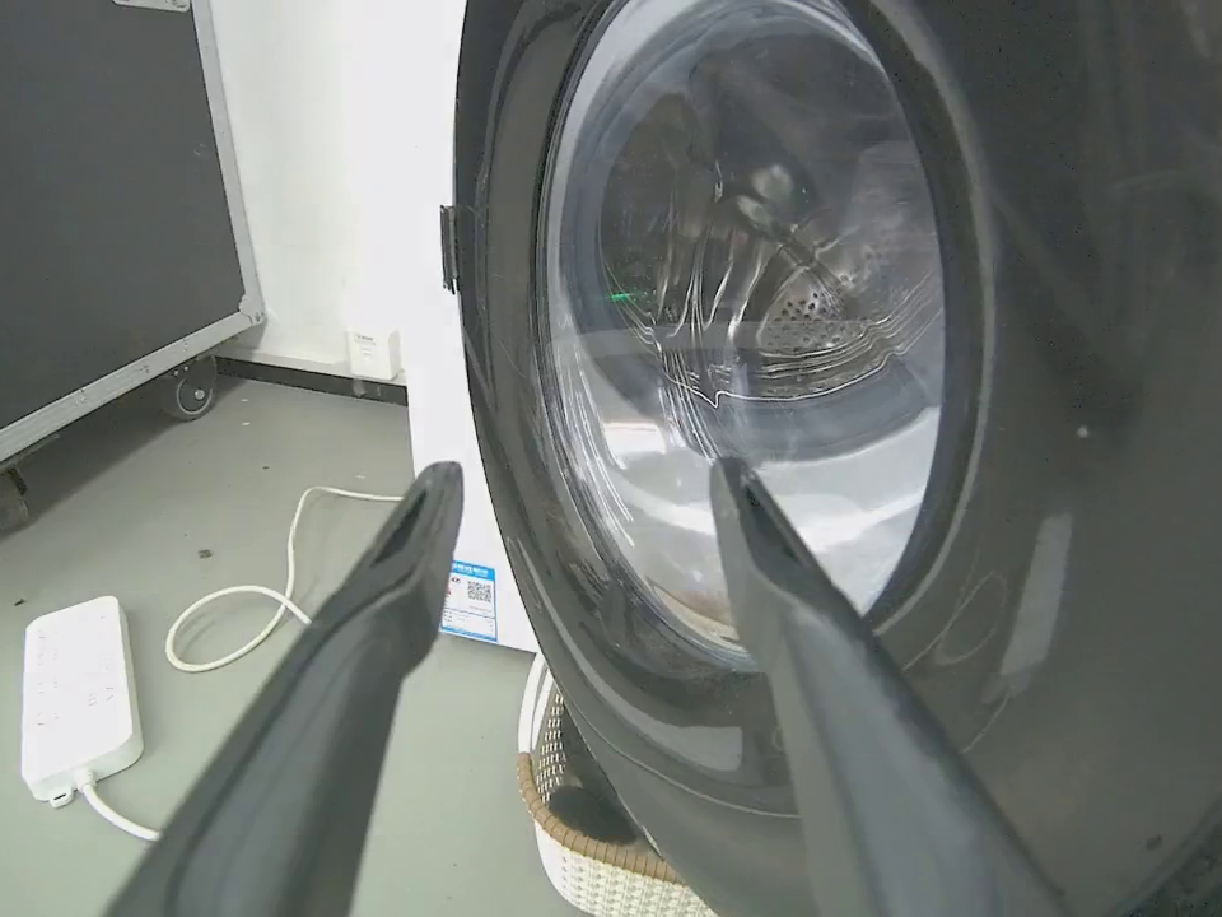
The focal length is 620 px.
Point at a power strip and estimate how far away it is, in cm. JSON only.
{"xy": [78, 734], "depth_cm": 57.9}
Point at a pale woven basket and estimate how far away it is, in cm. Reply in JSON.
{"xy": [615, 880], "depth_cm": 42.2}
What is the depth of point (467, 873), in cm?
52.2
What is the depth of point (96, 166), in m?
0.827
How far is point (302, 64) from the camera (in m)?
0.973
